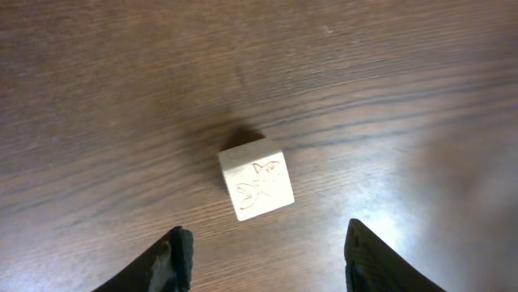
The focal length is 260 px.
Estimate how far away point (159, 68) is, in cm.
13.4
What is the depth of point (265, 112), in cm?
15.1
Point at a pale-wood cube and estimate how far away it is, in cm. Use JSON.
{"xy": [252, 162], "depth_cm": 12.6}
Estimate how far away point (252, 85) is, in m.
0.146
